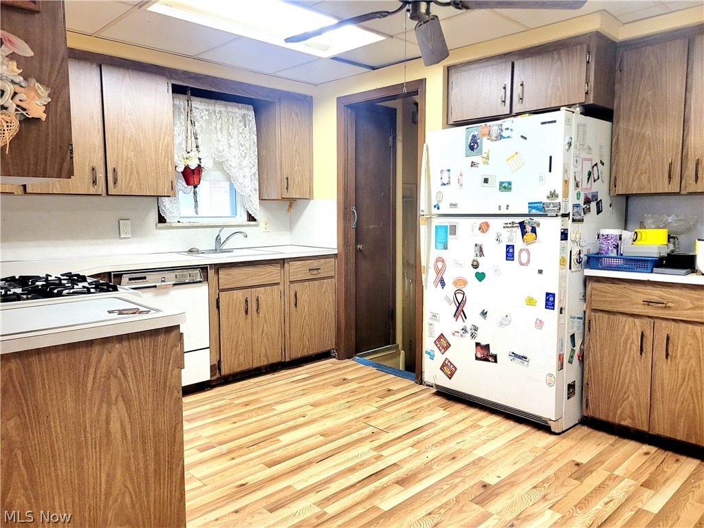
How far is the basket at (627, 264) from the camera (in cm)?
282.1
